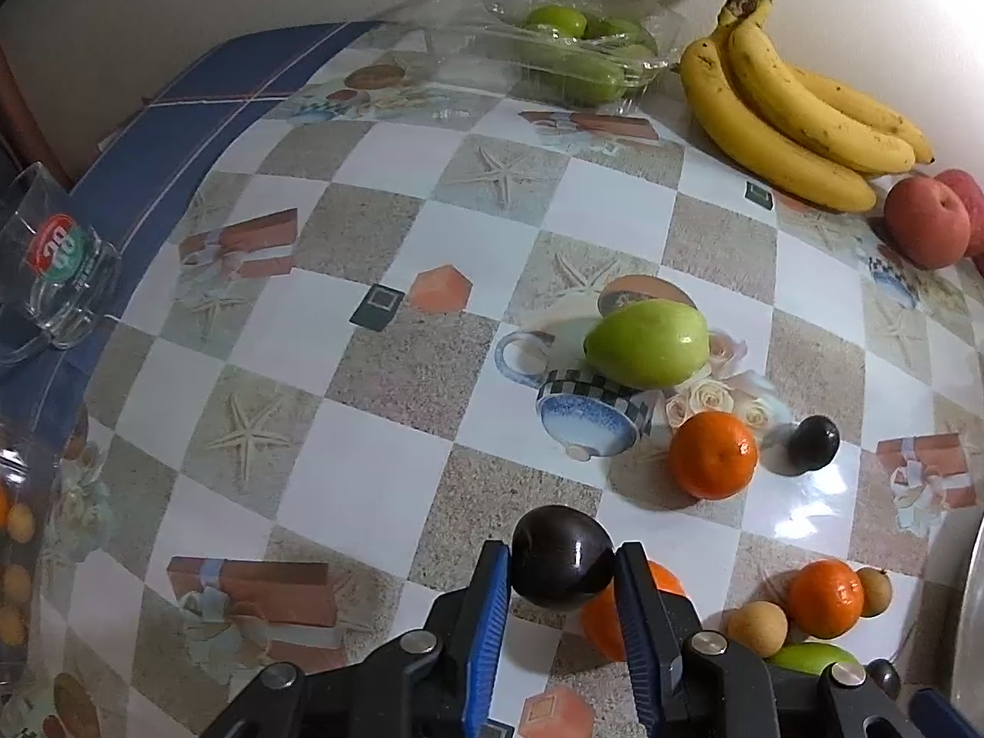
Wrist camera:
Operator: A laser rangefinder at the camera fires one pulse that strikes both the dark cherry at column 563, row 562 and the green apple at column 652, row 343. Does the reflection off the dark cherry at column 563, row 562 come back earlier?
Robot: yes
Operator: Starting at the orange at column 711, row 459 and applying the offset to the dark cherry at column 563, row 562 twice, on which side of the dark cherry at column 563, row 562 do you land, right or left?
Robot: left
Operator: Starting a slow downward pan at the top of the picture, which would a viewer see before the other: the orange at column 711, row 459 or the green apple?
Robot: the green apple
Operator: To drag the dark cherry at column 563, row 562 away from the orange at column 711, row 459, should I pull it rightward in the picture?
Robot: no
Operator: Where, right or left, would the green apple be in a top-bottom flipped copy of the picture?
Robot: right
